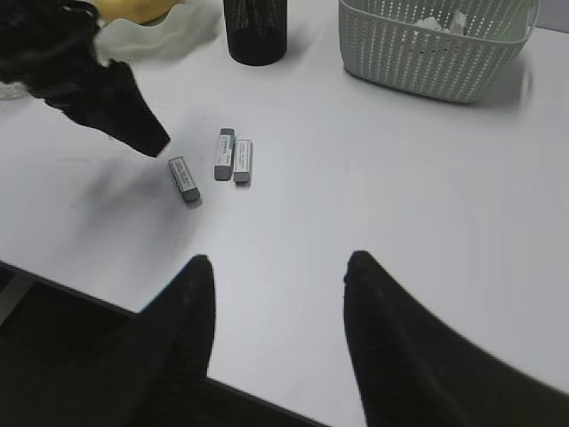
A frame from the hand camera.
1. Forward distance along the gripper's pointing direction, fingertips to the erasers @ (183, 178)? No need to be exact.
29 centimeters
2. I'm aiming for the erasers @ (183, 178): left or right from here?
left
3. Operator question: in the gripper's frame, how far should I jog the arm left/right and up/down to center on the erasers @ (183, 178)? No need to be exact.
9 centimeters left; 8 centimeters down
